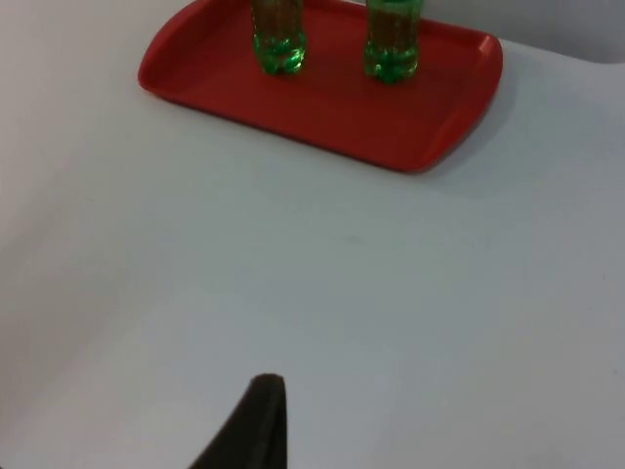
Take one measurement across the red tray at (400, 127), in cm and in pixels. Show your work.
Real span: about 37.8 cm
Edges: (156, 37), (483, 111)
Apparent span = sqrt((483 - 156)^2 + (111 - 37)^2) = 335 px
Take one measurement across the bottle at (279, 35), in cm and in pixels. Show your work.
Real span: about 5.7 cm
Edges: (252, 37), (304, 35)
Apparent span = sqrt((304 - 252)^2 + (37 - 35)^2) = 52 px
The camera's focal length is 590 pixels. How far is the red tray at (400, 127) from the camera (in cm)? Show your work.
Depth = focal length * real span / apparent span = 590 * 37.8 / 335 = 66.6 cm
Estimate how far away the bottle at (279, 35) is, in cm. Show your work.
Depth = focal length * real span / apparent span = 590 * 5.7 / 52 = 64.7 cm
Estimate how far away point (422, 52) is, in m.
0.700
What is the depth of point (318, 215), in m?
0.541
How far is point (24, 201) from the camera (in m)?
0.566
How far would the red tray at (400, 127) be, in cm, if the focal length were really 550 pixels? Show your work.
Depth = focal length * real span / apparent span = 550 * 37.8 / 335 = 62.1 cm
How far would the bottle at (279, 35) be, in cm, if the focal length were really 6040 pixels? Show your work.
Depth = focal length * real span / apparent span = 6040 * 5.7 / 52 = 662.1 cm
